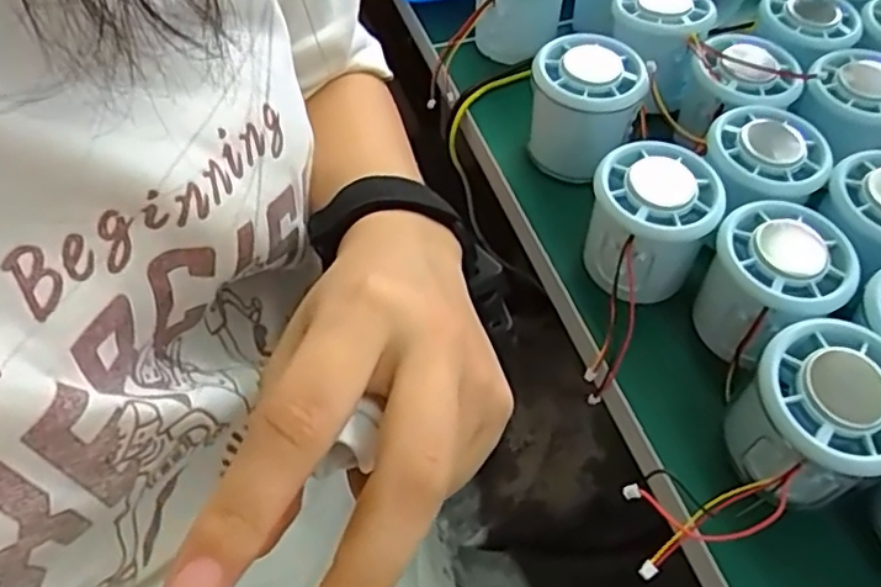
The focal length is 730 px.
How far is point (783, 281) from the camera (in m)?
0.29
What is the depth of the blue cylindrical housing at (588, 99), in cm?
37.9
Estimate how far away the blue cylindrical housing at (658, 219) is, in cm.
33.0
